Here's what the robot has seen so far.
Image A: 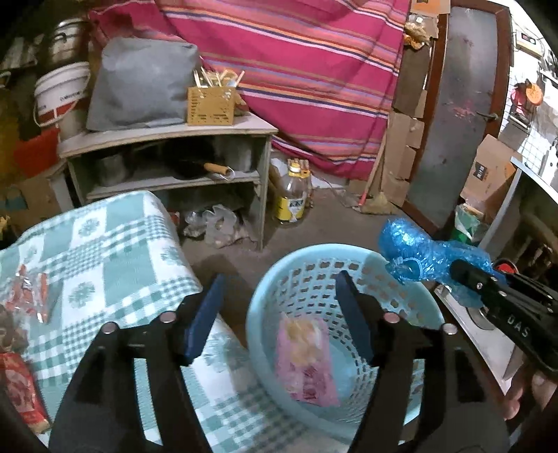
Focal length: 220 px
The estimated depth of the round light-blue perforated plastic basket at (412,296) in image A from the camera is 25.7 centimetres.
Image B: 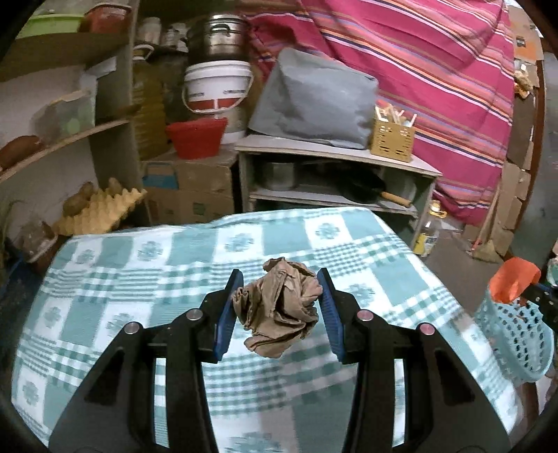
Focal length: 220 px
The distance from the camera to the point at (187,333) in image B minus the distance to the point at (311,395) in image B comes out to -9.5 centimetres.
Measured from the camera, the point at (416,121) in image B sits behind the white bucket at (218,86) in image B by 12.6 centimetres.
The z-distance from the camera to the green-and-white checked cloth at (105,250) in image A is 24.6 centimetres.
